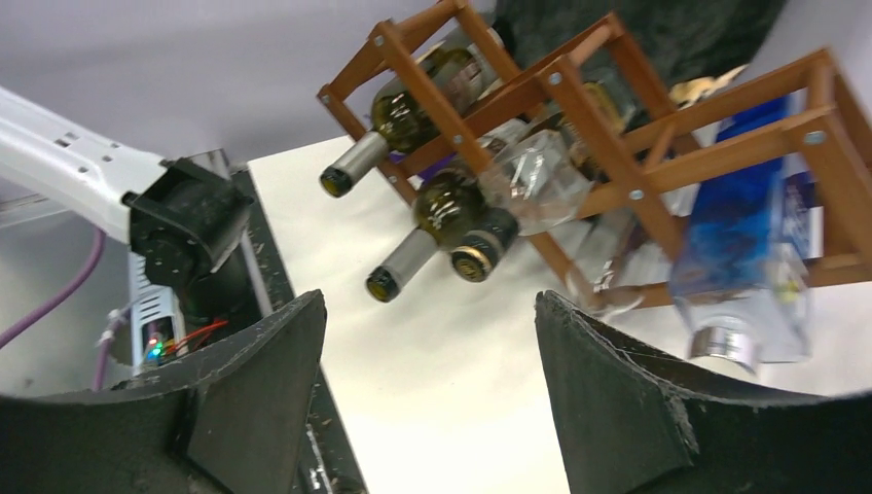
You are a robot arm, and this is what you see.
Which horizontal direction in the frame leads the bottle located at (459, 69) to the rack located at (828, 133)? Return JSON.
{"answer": "right"}
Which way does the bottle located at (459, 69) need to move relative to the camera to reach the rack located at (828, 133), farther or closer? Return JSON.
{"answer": "closer"}
